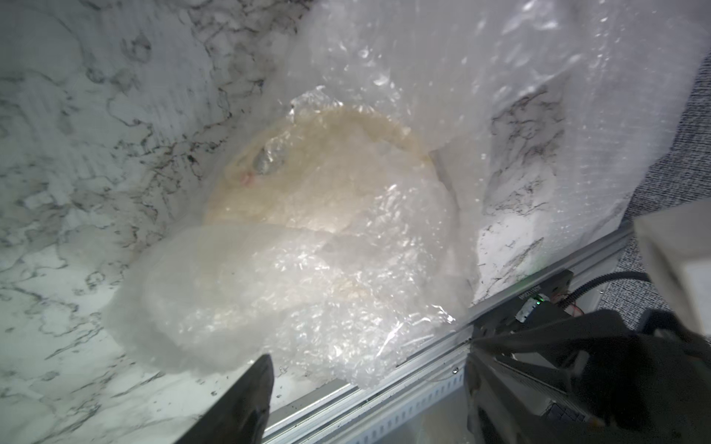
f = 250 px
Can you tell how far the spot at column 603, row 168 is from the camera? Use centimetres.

around 31.0 cm

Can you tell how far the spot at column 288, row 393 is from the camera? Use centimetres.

around 20.6 cm

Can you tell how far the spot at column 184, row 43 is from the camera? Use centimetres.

around 10.0 cm

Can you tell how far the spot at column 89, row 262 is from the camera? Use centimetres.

around 11.3 cm

